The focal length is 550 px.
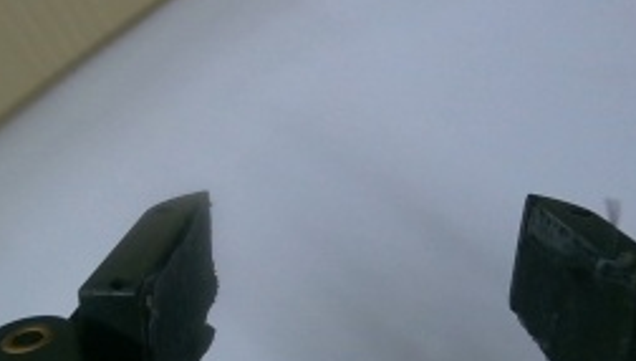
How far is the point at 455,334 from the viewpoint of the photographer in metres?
0.211

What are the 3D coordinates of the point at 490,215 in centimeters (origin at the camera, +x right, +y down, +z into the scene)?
(7.5, 1.5, 23.7)

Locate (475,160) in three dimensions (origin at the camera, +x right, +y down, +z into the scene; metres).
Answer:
(0.072, -0.009, 0.254)

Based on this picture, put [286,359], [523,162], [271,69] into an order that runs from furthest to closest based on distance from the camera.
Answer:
[271,69]
[523,162]
[286,359]

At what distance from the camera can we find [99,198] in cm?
26.8

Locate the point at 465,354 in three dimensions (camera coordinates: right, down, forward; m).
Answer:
(0.056, 0.066, 0.206)

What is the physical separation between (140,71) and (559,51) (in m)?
0.226

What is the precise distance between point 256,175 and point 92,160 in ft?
0.292

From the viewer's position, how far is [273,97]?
0.954 ft

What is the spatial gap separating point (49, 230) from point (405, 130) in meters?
0.178

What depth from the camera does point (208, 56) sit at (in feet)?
1.029

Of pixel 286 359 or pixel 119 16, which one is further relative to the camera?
pixel 119 16

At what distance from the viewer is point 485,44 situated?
0.293 meters

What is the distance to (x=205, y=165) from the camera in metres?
0.271

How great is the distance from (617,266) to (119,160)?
251 mm

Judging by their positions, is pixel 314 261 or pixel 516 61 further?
pixel 516 61

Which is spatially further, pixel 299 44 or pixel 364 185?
pixel 299 44

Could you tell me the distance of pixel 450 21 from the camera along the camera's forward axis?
1.002ft

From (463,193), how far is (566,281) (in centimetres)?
16.4

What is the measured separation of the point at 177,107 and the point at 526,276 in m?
0.235

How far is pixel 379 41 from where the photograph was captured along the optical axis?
30.4cm

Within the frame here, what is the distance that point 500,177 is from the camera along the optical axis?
0.247m

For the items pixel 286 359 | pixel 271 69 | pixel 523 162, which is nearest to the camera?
pixel 286 359
